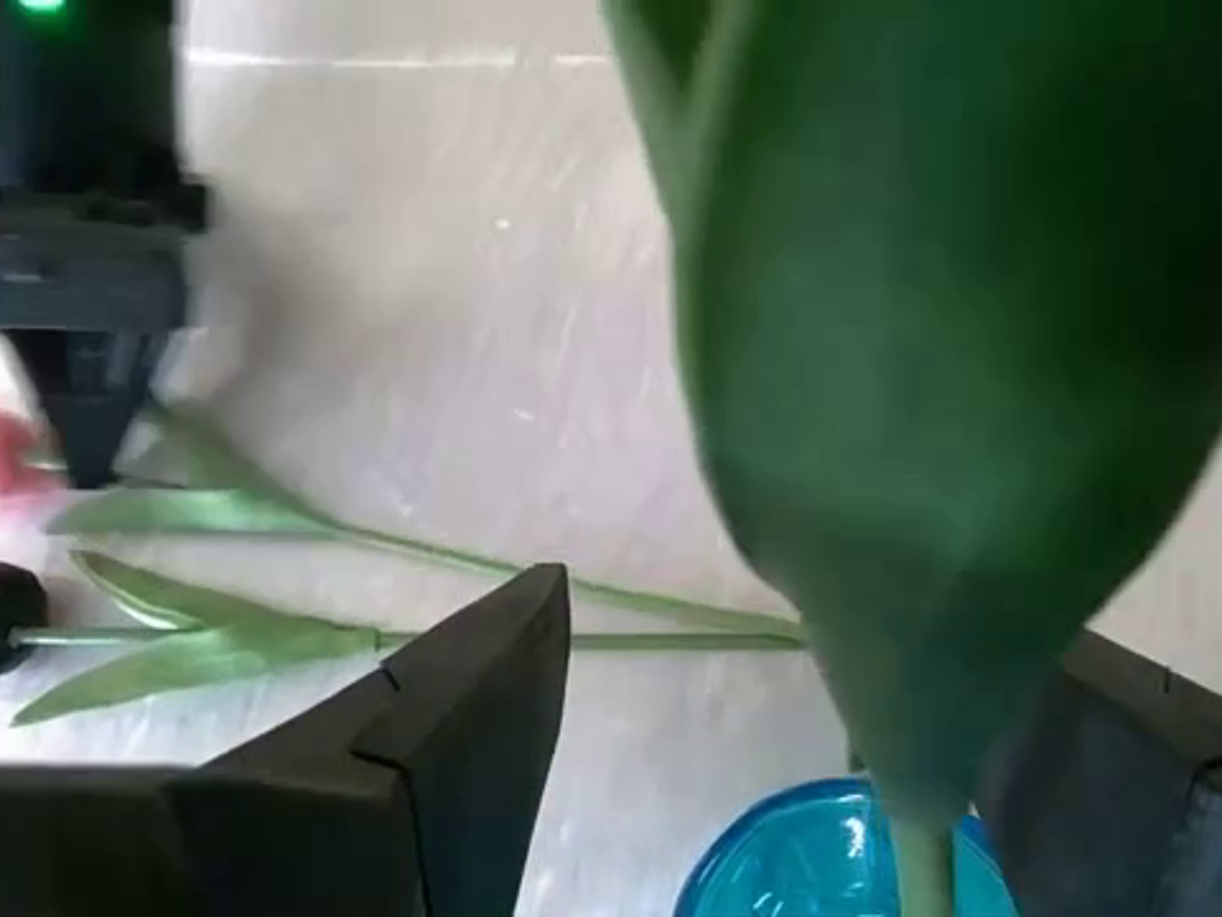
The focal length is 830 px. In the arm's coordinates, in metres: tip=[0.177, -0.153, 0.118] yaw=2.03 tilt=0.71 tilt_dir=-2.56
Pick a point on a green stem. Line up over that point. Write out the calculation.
Green stem: at (686, 612)
Spot straight below the gripper: (768, 693)
Error right in the picture: about -0.022 m
Error up in the picture: about 0.022 m
Picture right, in the arm's axes = (cos(yaw), sin(yaw)) = (cos(2.03), sin(2.03)) = (-0.443, 0.896)
Picture up, in the arm's axes = (-sin(yaw), cos(yaw)) = (-0.896, -0.443)
Move = error right * picture right + error up * picture up = -0.022 * (-0.443, 0.896) + 0.022 * (-0.896, -0.443) = (-0.010, -0.029) m
New position = tip + move = (0.177, -0.153) + (-0.010, -0.029) = (0.167, -0.182) m
Distance to move = sqrt((-0.010)^2 + (-0.029)^2) = 0.031 m
Lined up already (within 0.02 m)? 0.031 >= 0.02, so no
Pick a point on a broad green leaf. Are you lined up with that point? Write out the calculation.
Broad green leaf: at (159, 510)
Spot straight below the gripper: (768, 693)
Error right in the picture: about -0.191 m
Error up in the picture: about 0.056 m
Picture right, in the arm's axes = (cos(yaw), sin(yaw)) = (cos(2.03), sin(2.03)) = (-0.443, 0.896)
Picture up, in the arm's axes = (-sin(yaw), cos(yaw)) = (-0.896, -0.443)
Move = error right * picture right + error up * picture up = -0.191 * (-0.443, 0.896) + 0.056 * (-0.896, -0.443) = (0.034, -0.196) m
New position = tip + move = (0.177, -0.153) + (0.034, -0.196) = (0.211, -0.349) m
Distance to move = sqrt(0.034^2 + (-0.196)^2) = 0.199 m
Lined up (within 0.02 m)? 0.199 >= 0.02, so no
